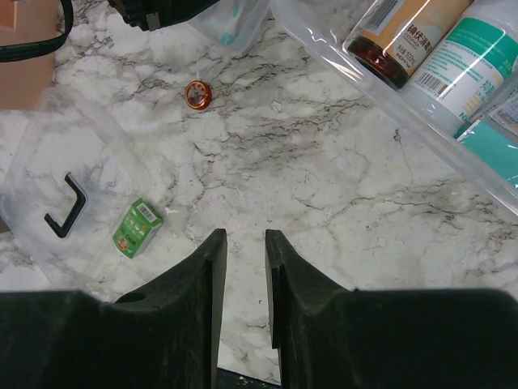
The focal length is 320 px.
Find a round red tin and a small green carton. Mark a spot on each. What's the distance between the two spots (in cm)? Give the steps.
Round red tin: at (198, 93), depth ≈ 29.0 cm
Small green carton: at (136, 228), depth ≈ 33.2 cm
Gap across the image ≈ 14.7 cm
Depth gap = 33.2 - 29.0 = 4.2 cm
Distance = √(gap across the image² + depth gap²) = √(14.7² + 4.2²) = 15.3 cm
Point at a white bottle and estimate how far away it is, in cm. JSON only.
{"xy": [465, 61], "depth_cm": 17.6}
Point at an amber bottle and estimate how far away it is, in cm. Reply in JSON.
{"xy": [405, 32], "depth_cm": 18.5}
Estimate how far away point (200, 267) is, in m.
0.096
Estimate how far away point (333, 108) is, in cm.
25.3
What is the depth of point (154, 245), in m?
0.356
